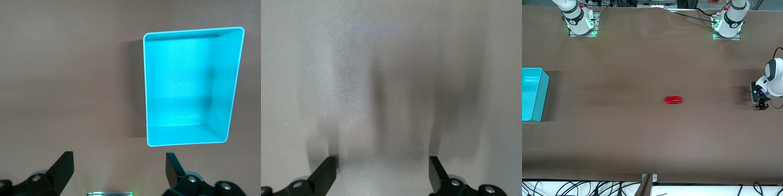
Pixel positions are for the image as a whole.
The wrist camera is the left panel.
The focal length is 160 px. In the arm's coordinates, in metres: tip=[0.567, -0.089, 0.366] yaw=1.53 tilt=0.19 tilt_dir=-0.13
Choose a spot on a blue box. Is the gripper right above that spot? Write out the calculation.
Blue box: at (187, 86)
Going straight down, the gripper lands at: (128, 83)
Gap right in the picture ≈ 0.189 m
Gap up in the picture ≈ -0.009 m
Picture right, in the arm's axes = (cos(yaw), sin(yaw)) = (cos(1.53), sin(1.53)) = (0.041, 0.999)
Picture up, in the arm's axes = (-sin(yaw), cos(yaw)) = (-0.999, 0.041)
Move = gap right × picture right + gap up × picture up = 0.189 × (0.041, 0.999) + (-0.009) × (-0.999, 0.041) = (0.017, 0.188) m
New position = tip + move = (0.567, -0.089) + (0.017, 0.188) = (0.584, 0.099) m
Length of the move = √(0.017² + 0.188²) = 0.189 m
Lined up (within 0.02 m)? 0.189 ≥ 0.02, so no
